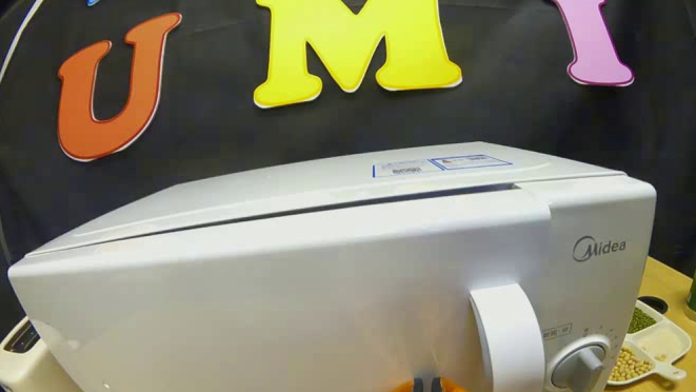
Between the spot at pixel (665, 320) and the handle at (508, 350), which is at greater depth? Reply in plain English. Looks like the spot at pixel (665, 320).
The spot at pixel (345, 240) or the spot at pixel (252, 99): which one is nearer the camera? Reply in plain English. The spot at pixel (345, 240) is closer to the camera.
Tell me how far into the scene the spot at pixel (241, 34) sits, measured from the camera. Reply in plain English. Around 495 mm.
